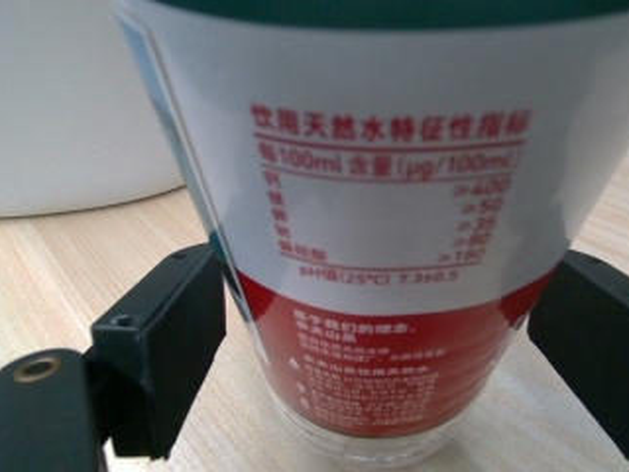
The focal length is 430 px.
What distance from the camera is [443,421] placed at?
3.03 inches

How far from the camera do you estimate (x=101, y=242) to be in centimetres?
19.1

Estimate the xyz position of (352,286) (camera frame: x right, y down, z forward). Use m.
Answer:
(0.004, 0.005, 0.045)

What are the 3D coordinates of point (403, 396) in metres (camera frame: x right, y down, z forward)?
(0.014, 0.025, 0.066)

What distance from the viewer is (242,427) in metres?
0.13

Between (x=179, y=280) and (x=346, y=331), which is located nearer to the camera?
(x=346, y=331)

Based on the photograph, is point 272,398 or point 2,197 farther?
point 2,197

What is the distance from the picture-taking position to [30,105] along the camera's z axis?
6.27 inches

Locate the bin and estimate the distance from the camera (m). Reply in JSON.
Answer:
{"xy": [28, 107], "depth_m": 0.160}

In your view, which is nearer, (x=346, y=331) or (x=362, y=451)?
(x=346, y=331)

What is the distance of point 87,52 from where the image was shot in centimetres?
15.0

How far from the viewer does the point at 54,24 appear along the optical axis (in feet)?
0.46

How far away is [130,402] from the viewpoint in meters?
0.07

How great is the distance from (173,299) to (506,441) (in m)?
0.11

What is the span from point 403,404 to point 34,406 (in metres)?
0.05

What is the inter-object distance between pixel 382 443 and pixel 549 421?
75mm

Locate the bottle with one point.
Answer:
(390, 235)

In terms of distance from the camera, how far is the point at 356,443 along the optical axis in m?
0.08

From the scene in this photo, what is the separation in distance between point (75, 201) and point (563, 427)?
0.21 m
